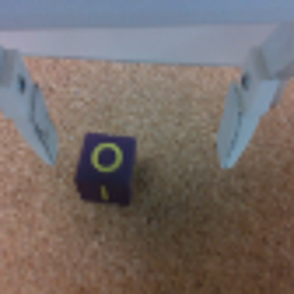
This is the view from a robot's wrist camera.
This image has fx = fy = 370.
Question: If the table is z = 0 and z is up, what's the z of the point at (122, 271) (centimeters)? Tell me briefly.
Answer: The point at (122, 271) is 0.0 cm above the table.

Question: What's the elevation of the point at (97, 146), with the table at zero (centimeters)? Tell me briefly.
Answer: The point at (97, 146) is 3.4 cm above the table.

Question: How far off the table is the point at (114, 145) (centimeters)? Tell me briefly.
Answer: Measured up from the table, the point at (114, 145) is at 3.4 cm.

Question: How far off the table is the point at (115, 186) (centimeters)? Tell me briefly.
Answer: Measured up from the table, the point at (115, 186) is at 2.9 cm.

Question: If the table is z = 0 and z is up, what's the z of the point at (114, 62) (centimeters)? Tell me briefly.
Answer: The point at (114, 62) is 0.0 cm above the table.

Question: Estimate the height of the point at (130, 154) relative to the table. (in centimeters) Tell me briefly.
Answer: Measured up from the table, the point at (130, 154) is at 3.4 cm.

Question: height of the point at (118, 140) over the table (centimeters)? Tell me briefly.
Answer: Relative to the table, the height of the point at (118, 140) is 3.4 cm.

